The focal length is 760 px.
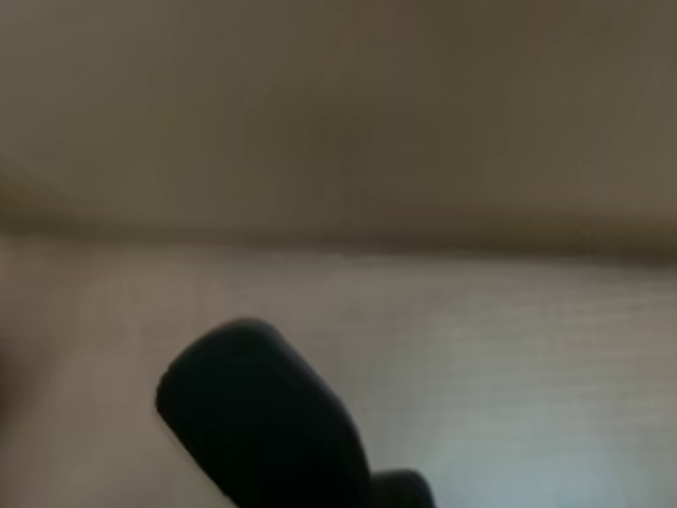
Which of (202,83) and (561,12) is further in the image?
(202,83)

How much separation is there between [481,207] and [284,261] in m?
0.09

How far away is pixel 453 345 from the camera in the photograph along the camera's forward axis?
0.32 meters

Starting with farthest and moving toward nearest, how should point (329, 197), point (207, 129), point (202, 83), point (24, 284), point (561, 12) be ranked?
point (24, 284) → point (329, 197) → point (207, 129) → point (202, 83) → point (561, 12)

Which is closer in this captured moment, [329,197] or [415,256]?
[329,197]

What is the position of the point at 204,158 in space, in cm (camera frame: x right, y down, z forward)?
(-4.5, -3.2, 25.9)

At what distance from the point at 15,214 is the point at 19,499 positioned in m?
0.11

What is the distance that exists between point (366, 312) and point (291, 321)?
0.03 m

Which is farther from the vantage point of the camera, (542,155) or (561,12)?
(542,155)

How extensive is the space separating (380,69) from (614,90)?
0.07 metres

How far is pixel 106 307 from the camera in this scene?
1.081 feet

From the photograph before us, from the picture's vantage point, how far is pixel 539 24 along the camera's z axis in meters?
0.19

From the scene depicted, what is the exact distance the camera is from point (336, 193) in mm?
277

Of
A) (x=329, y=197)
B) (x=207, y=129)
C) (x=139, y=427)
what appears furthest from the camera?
(x=139, y=427)

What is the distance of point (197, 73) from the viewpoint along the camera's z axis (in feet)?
0.71

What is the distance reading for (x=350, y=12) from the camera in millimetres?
188

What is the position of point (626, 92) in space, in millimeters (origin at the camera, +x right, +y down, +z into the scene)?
(82, -46, 213)

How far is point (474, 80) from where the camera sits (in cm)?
21.2

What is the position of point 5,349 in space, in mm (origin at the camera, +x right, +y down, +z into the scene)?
(-138, 40, 322)

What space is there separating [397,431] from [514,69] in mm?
159

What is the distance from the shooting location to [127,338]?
1.061 ft

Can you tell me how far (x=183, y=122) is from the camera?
23.9 centimetres
